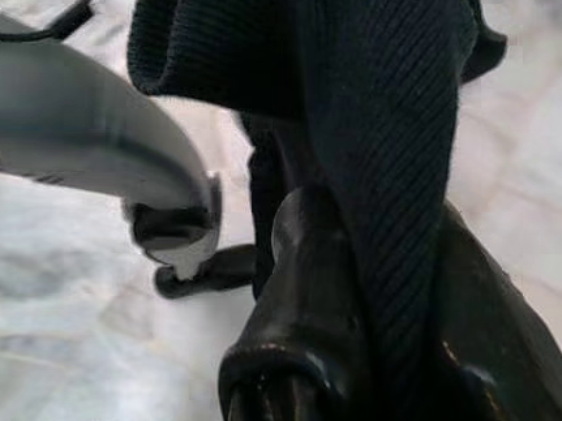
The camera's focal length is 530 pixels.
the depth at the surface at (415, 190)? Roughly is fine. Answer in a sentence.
The camera is 0.06 meters from the surface at (415, 190).

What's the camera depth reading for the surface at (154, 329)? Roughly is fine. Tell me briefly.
About 0.87 meters.

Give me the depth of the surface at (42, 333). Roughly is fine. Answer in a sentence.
I'd estimate 0.88 meters.

